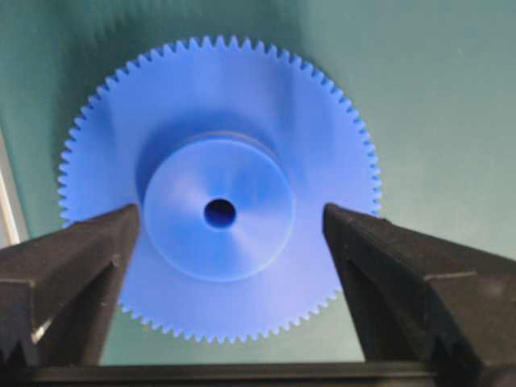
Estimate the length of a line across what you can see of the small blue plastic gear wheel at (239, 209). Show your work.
Actual size ≈ 12.5 cm
Edges: (138, 56), (308, 313)
Apparent size = sqrt((308 - 138)^2 + (313 - 56)^2) = 308 px
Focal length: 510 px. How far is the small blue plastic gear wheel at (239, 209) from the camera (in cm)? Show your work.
Distance = focal length * actual size / apparent size = 510 * 12.5 / 308 = 20.7 cm
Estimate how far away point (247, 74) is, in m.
0.190
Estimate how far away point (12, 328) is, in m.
0.089
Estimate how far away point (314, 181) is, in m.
0.203
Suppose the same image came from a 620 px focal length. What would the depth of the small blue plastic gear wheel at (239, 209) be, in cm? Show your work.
Distance = focal length * actual size / apparent size = 620 * 12.5 / 308 = 25.2 cm
